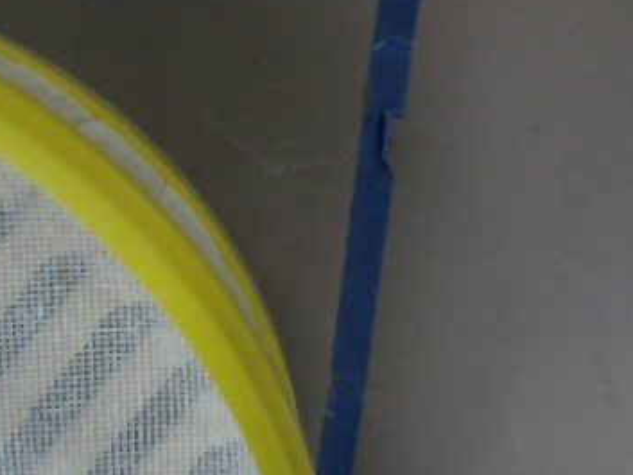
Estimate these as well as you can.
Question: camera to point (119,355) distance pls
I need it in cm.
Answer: 15.1cm

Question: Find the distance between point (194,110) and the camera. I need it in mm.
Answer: 201mm

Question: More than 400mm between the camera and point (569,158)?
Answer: No

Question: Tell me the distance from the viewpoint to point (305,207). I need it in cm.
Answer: 20.9cm

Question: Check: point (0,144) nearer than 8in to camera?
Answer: Yes

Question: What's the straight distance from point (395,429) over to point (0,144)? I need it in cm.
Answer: 14.6cm

